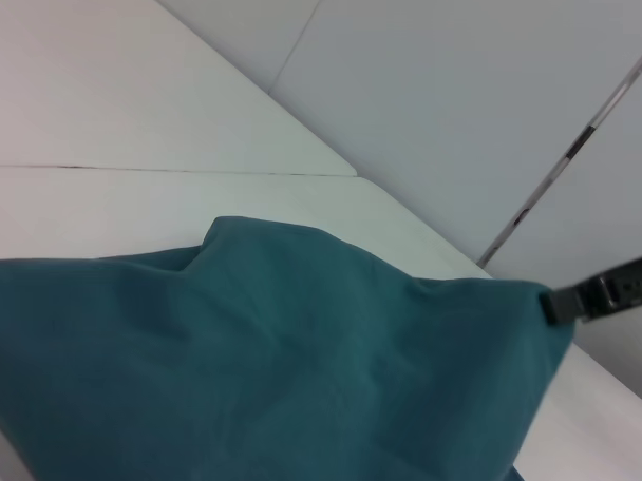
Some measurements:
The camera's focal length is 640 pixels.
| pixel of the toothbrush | not in the image |
